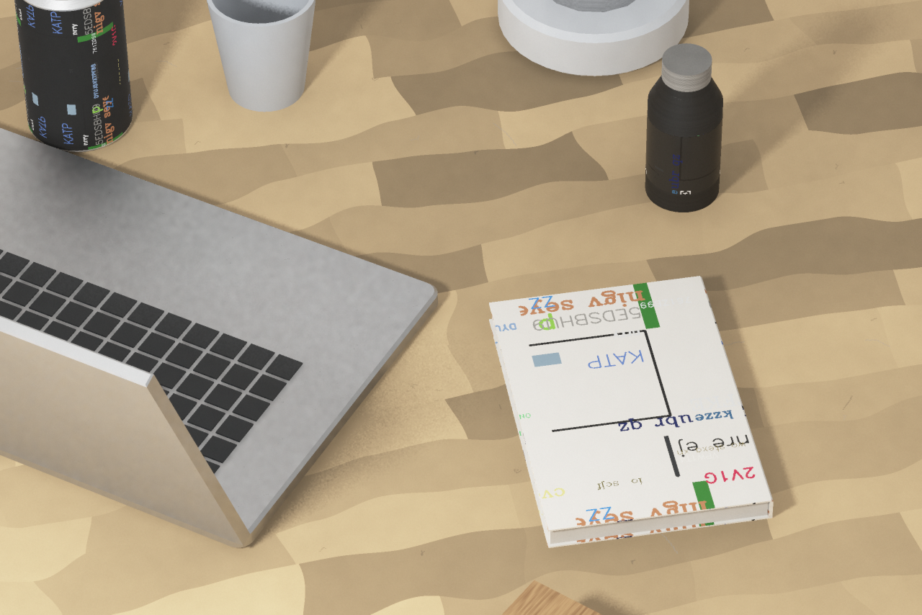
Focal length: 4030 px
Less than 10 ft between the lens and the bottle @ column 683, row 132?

Yep

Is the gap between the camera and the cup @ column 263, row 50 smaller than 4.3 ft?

Nope

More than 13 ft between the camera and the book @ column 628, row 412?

Nope

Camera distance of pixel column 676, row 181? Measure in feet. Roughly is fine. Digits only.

8

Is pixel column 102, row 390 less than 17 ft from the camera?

Yep

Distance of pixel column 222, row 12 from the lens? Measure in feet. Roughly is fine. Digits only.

8

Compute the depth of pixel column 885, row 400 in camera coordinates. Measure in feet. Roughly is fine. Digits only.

8

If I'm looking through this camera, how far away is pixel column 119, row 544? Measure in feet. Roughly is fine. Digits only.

7

